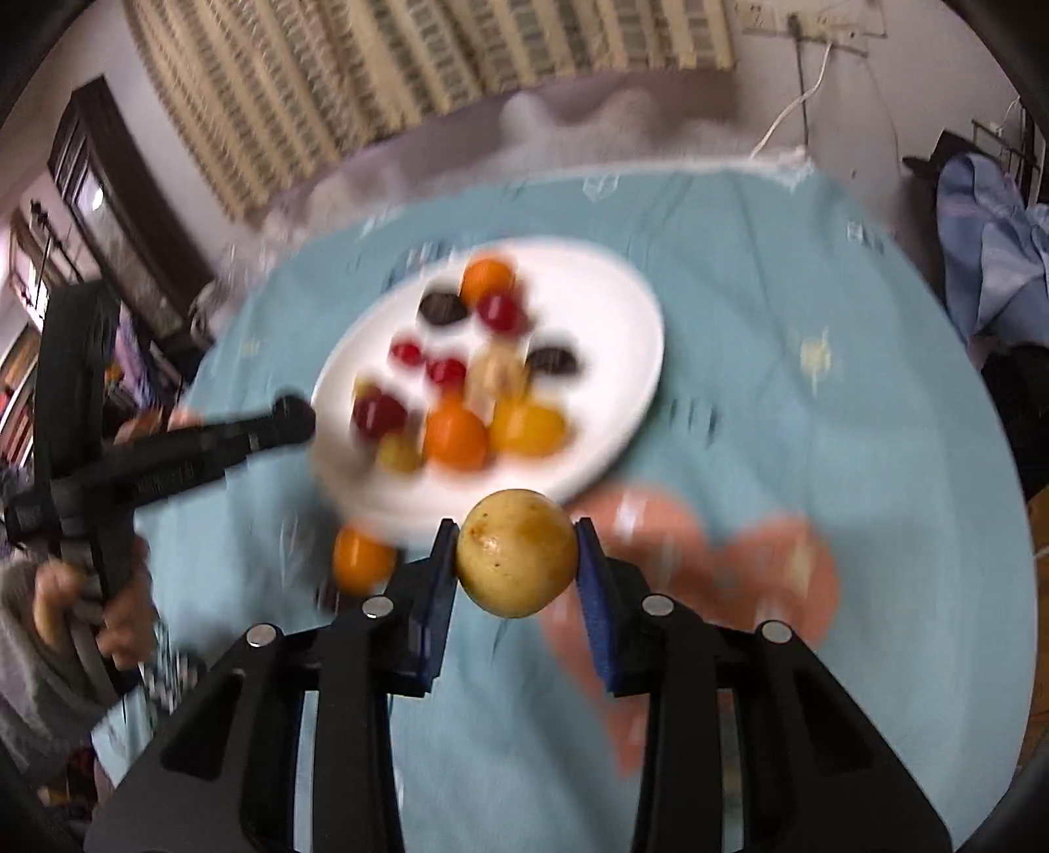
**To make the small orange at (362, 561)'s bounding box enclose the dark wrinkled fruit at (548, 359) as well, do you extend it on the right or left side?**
right

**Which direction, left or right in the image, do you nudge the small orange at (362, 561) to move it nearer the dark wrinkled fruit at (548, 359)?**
right

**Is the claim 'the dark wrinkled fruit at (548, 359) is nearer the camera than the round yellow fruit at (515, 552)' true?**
no

